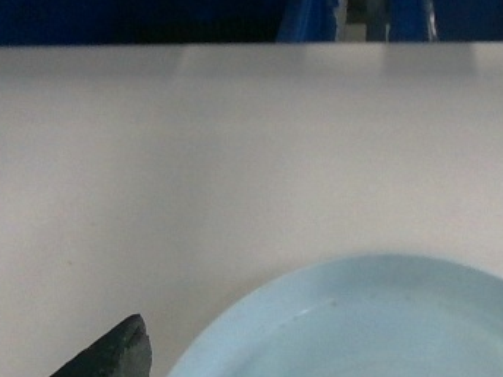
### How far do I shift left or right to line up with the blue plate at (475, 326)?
right by 4.6 centimeters

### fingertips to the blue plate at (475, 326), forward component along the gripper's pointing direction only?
11.4 centimeters

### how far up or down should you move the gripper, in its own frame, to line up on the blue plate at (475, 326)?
down by 9.9 centimeters

